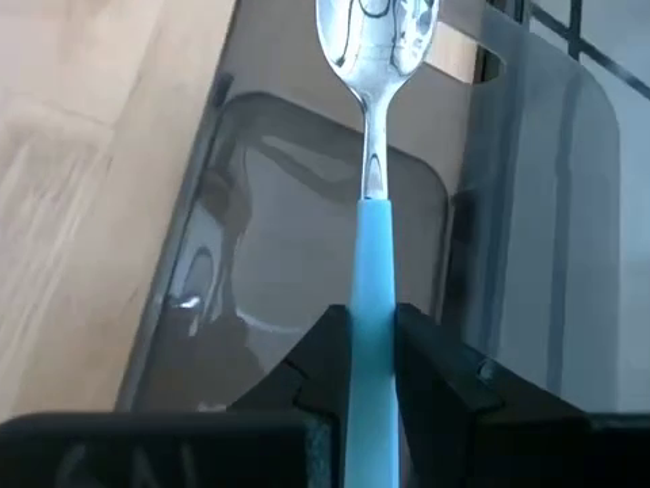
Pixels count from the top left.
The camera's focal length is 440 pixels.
Prompt: I need to know which is nearer the camera, the spot at pixel (67, 30) or the spot at pixel (396, 349).
Response: spot at pixel (396, 349)

Prompt: depth from camera for the blue-handled silver spoon at (374, 161)
In inches, please. Digits only.
Response: 4.0

Prompt: How far into the scene is the spot at pixel (8, 44), counting from the camera? In inches, please. Digits only.
Response: 6.0

Prompt: please estimate depth for the spot at pixel (85, 294)
In inches, please. Digits only.
Response: 5.9

Prompt: If you measured from the camera, would the spot at pixel (513, 138) or the spot at pixel (172, 201) be closer?
Response: spot at pixel (172, 201)

Prompt: Looking at this photo, what's the depth of the spot at pixel (566, 445)? In inches, please. Digits only.
Response: 1.6

Prompt: Tell me the distance between the blue-handled silver spoon at (374, 161) and the spot at pixel (566, 445). In inches, please. Digits only.
Response: 2.9

